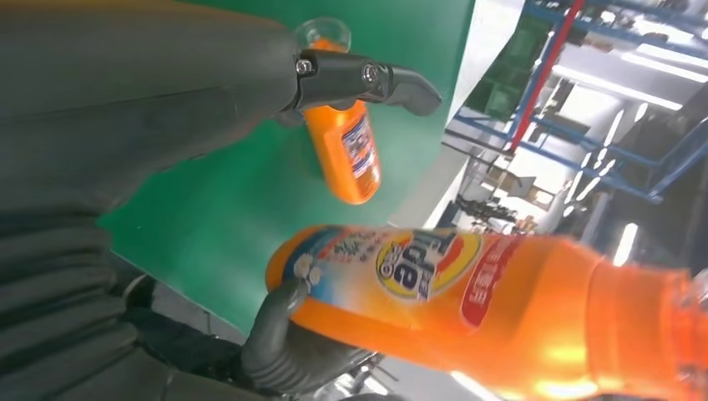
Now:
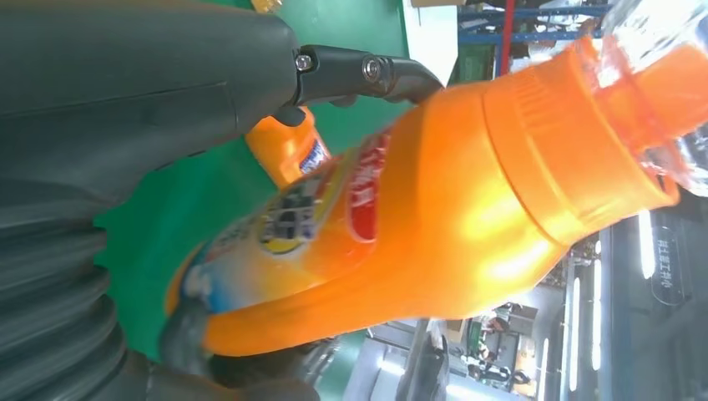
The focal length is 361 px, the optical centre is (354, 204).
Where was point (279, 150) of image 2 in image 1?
[329, 122]
